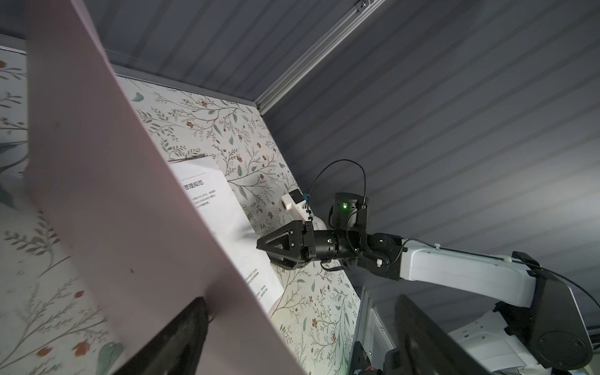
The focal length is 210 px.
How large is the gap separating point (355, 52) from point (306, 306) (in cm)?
67.7

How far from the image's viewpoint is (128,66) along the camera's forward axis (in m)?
0.401

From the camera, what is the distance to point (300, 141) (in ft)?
2.508

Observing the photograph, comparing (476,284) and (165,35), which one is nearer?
(476,284)

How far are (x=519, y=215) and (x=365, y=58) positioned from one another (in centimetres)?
58.7

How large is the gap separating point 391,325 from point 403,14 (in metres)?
0.926

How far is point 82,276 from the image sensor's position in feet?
0.702

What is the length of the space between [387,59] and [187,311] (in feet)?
2.386

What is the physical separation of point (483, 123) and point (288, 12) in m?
0.564

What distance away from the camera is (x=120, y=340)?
0.218 m

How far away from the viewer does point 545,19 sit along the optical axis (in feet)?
1.584

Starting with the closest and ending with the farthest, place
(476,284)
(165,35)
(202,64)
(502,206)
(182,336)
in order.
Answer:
(182,336), (476,284), (165,35), (202,64), (502,206)

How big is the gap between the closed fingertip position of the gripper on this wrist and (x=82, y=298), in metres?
0.253

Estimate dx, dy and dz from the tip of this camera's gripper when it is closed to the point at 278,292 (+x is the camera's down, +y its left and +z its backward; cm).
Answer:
(14.8, 4.3, -33.6)

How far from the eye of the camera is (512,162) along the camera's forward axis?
1.801 feet

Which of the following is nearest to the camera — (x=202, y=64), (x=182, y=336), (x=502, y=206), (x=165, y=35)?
(x=182, y=336)

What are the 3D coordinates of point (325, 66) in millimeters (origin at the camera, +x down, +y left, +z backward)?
(-367, -80, -685)

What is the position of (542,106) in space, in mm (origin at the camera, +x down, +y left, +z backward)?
(-184, -587, -510)

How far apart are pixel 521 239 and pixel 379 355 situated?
50.2 centimetres

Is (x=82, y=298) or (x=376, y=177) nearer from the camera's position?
(x=82, y=298)

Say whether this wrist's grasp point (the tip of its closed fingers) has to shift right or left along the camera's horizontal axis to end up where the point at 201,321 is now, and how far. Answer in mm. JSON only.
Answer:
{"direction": "left", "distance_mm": 41}

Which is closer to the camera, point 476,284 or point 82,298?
point 82,298

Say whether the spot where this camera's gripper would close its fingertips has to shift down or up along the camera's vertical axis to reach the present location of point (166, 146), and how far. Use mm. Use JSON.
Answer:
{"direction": "up", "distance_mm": 118}

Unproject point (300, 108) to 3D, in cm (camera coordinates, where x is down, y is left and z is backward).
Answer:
(-25.9, 0.1, -74.3)

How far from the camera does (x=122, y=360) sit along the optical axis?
0.702ft

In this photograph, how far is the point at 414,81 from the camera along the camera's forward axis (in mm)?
599

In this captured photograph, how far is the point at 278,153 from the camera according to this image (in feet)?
2.282
